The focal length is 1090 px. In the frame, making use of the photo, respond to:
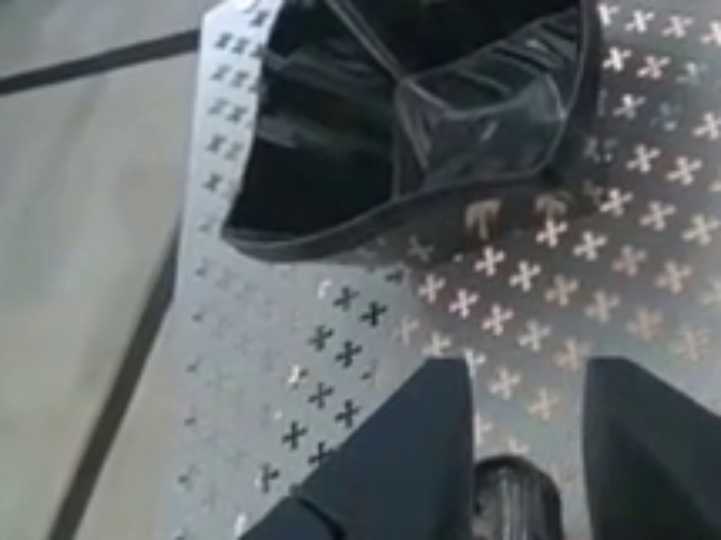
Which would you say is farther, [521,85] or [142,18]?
[142,18]

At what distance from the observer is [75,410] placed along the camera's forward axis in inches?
82.23

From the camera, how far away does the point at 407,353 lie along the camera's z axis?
0.802ft

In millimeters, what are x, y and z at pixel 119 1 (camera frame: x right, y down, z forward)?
(-642, -720, 2931)

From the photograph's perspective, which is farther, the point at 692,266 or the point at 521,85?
the point at 521,85

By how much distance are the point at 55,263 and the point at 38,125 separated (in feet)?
1.832

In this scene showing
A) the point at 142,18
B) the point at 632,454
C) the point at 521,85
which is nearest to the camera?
the point at 632,454

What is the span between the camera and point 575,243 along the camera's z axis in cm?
22.9

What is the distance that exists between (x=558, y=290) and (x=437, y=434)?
14.3cm

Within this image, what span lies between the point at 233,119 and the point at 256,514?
13.3 cm

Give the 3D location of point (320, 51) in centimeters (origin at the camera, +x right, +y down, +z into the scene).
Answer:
(-1.0, -5.4, 27.0)

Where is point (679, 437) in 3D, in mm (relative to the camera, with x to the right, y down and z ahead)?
(25, 13, 85)

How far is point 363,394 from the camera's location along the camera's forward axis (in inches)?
9.70

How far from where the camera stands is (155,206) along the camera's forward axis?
2287 millimetres

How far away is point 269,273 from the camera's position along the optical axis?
0.947 ft

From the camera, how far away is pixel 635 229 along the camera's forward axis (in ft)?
0.721

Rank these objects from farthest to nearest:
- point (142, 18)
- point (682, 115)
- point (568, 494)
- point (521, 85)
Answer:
1. point (142, 18)
2. point (521, 85)
3. point (682, 115)
4. point (568, 494)

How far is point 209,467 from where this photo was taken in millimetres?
266

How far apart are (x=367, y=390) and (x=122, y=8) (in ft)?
9.223

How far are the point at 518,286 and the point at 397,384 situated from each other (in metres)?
0.035

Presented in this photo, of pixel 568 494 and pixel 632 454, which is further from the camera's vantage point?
pixel 568 494

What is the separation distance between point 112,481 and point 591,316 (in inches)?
71.04

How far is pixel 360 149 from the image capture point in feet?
0.865
